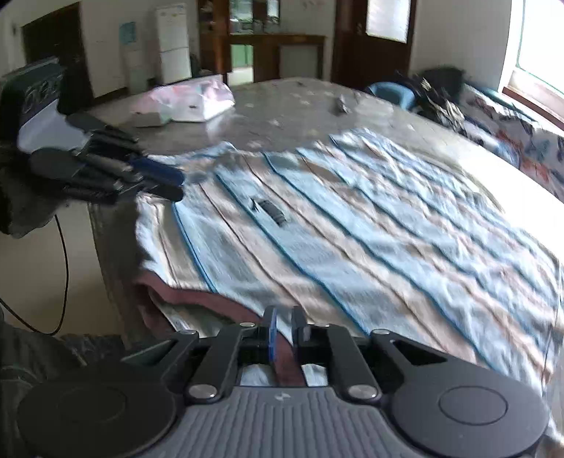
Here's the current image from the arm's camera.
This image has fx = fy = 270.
<question>camera to point (398, 36) longer than camera to point (90, 264)? Return a boolean.</question>
<answer>true</answer>
<question>Tell me how far into the scene point (294, 272) sits, measured from the camera. A rough figure will do.</question>
<answer>9 in</answer>
<question>What is the depth value of point (404, 269)? A rough figure will do.</question>
<answer>9 in</answer>
<question>Could you check if point (128, 188) is closer to the camera than 6 in? Return a boolean.</question>
<answer>false</answer>
<question>Estimate the distance between the camera and point (113, 217). A rough figure will do.</question>
<answer>11 in</answer>
<question>20 in — is point (168, 180) closer than that to the camera? Return a boolean.</question>
<answer>true</answer>
